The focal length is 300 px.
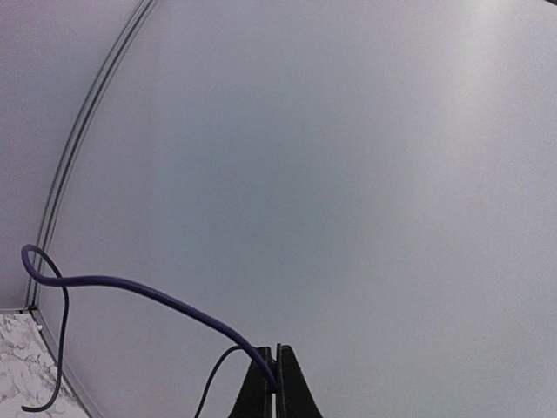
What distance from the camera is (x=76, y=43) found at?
1.653 ft

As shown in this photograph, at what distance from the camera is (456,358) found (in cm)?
23.1

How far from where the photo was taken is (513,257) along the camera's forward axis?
22.3 cm

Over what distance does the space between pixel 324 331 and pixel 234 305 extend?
0.372ft

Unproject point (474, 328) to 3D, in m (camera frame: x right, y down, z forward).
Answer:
(0.198, 0.118, 0.229)

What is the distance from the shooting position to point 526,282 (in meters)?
0.21

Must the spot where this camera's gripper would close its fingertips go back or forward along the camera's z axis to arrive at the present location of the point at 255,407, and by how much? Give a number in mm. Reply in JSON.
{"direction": "back", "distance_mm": 33}

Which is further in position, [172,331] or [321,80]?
[172,331]

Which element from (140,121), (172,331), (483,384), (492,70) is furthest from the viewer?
(140,121)

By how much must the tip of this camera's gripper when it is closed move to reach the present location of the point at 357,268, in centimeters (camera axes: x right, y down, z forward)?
(8.6, 1.1, 19.9)

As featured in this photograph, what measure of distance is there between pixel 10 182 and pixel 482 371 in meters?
0.88

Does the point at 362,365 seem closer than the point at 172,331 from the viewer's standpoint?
Yes

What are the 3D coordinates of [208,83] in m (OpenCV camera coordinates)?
(-0.097, -0.191, 0.432)

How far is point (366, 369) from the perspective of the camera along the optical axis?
268 mm

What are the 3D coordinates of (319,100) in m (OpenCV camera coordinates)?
(0.058, -0.127, 0.342)

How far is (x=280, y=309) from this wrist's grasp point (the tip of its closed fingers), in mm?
237

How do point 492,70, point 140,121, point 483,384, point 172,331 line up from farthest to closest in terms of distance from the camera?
point 140,121 > point 172,331 > point 492,70 > point 483,384

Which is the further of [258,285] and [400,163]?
[258,285]

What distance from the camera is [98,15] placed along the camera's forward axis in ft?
1.67

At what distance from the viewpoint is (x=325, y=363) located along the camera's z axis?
0.29 metres

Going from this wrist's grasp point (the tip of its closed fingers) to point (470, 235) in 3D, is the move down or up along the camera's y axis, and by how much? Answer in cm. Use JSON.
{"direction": "up", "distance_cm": 2.4}

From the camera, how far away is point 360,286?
28.9 cm

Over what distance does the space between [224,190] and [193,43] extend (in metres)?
0.29

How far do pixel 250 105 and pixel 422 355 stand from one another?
0.36 meters

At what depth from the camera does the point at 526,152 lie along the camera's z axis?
228 mm

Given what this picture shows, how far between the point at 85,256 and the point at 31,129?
315 mm

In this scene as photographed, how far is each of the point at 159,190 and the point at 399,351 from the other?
38.8cm
